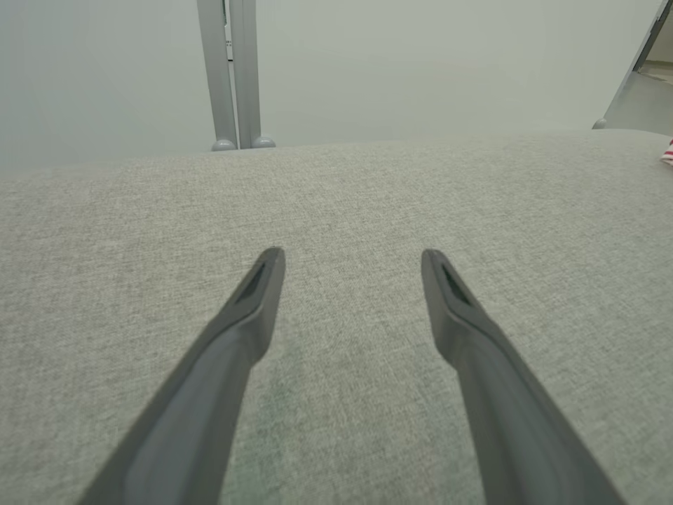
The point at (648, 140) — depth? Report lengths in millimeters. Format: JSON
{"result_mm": 384}
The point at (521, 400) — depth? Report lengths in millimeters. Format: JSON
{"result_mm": 61}
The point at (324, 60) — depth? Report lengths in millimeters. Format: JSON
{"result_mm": 557}
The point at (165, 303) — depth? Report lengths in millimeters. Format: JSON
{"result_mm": 141}
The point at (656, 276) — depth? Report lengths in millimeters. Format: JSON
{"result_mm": 180}
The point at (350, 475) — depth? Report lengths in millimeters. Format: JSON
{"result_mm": 100}
